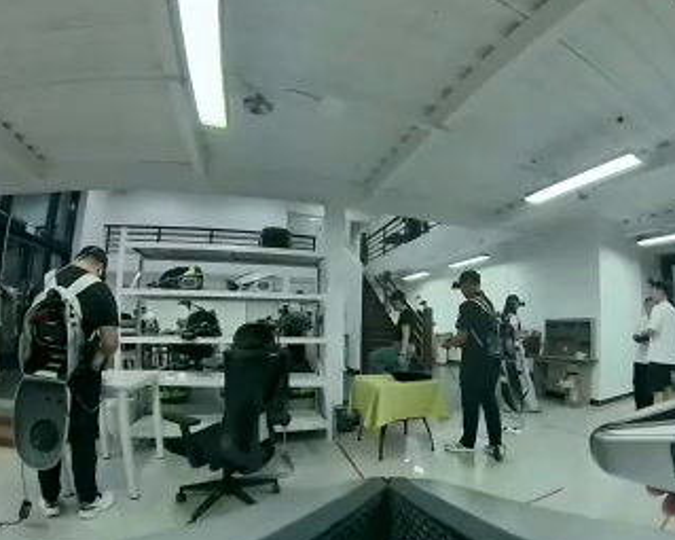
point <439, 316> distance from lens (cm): 606
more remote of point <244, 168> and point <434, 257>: point <434, 257>
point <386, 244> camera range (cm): 661
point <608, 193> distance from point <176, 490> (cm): 545
